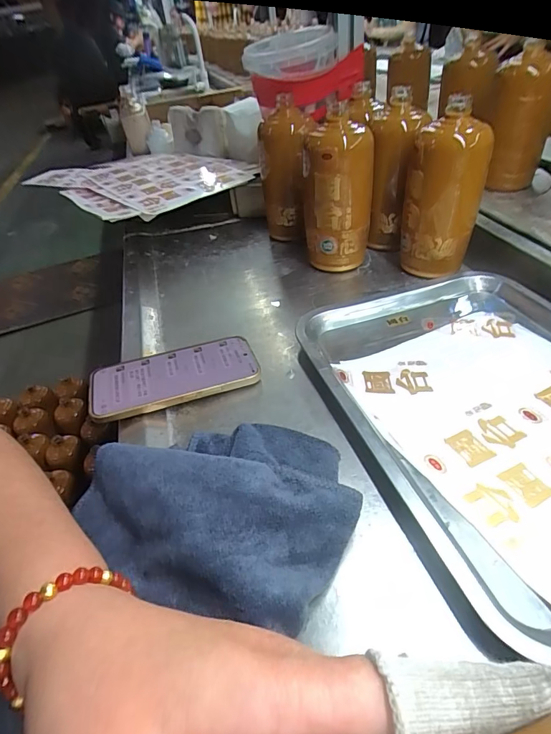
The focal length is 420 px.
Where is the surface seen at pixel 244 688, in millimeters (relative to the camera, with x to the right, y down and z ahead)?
(-9, 90, 118)

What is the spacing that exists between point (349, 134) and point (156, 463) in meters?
0.439

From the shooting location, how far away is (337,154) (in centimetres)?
48.8

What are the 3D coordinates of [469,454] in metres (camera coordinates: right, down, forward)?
(0.150, 0.068, 0.325)

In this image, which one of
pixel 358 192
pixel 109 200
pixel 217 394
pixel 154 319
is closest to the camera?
pixel 217 394

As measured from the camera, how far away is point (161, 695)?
117 mm

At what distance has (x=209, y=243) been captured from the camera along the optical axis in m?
0.683

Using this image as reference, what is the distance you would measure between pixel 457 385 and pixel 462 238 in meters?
0.219

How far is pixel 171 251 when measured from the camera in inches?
26.81

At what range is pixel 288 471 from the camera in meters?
0.276

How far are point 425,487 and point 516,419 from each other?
109 mm

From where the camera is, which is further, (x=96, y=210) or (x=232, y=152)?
(x=232, y=152)

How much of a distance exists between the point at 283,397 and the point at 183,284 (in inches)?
11.07

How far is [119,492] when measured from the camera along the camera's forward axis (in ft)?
0.945

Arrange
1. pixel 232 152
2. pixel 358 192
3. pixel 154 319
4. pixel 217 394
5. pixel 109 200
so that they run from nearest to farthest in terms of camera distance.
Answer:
pixel 217 394, pixel 154 319, pixel 358 192, pixel 109 200, pixel 232 152

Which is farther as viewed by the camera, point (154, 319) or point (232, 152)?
point (232, 152)

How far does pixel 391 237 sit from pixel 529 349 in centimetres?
26.4

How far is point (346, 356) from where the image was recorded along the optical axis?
417mm

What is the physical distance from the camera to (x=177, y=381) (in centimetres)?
40.0

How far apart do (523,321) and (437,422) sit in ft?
0.616

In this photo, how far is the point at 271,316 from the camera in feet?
1.636

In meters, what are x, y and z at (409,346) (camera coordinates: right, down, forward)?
(0.138, -0.022, 0.434)

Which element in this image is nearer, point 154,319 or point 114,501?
point 114,501
